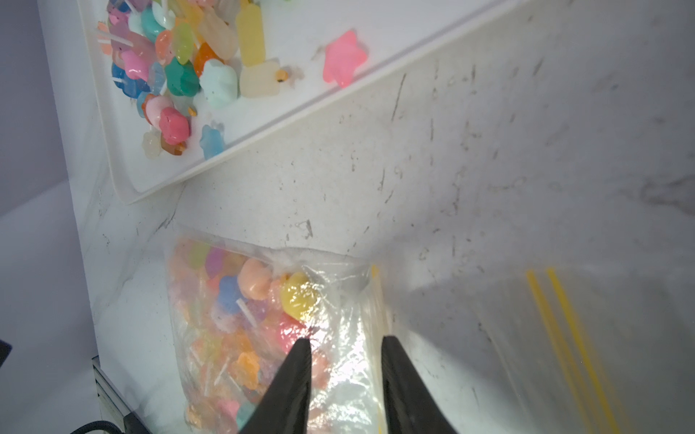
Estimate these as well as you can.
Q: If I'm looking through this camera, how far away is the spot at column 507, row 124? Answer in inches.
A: 3.1 inches.
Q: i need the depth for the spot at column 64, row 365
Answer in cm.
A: 45.8 centimetres.
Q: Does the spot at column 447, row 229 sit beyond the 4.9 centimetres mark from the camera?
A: Yes.
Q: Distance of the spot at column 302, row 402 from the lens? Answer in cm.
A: 8.3 centimetres.
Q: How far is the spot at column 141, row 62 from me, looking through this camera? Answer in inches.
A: 7.1 inches.
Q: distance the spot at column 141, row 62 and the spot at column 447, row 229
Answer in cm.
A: 23.6 centimetres.
